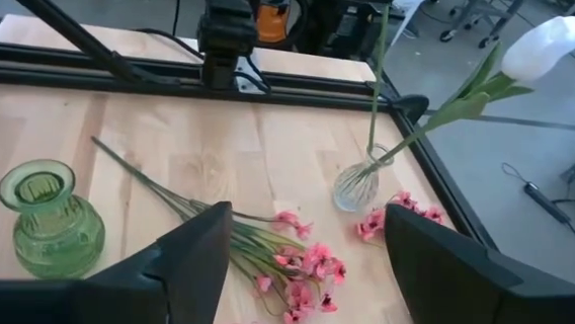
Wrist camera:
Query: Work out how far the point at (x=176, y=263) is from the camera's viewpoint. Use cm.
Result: 6
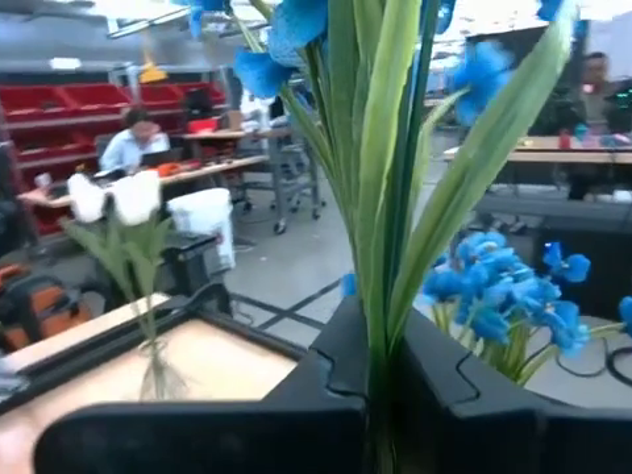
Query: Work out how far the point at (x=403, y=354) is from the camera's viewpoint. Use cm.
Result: 8
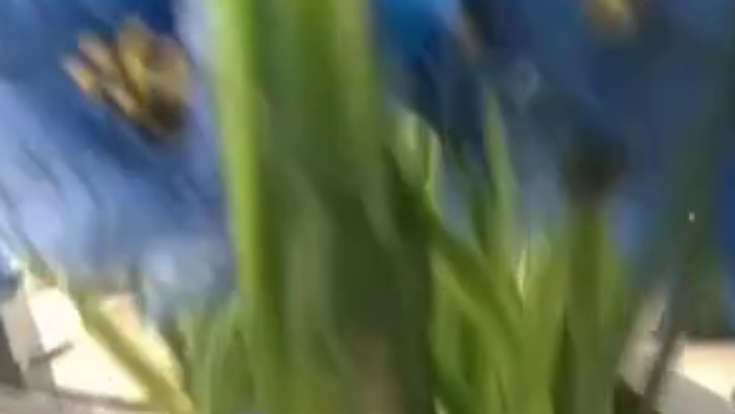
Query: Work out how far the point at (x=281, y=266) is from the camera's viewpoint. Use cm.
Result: 7
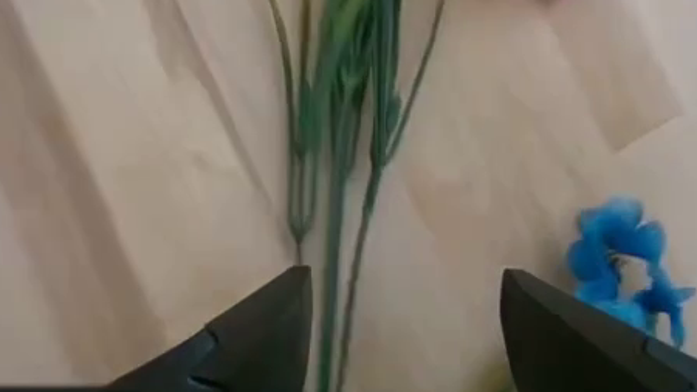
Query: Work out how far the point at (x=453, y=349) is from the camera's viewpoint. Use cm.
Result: 18
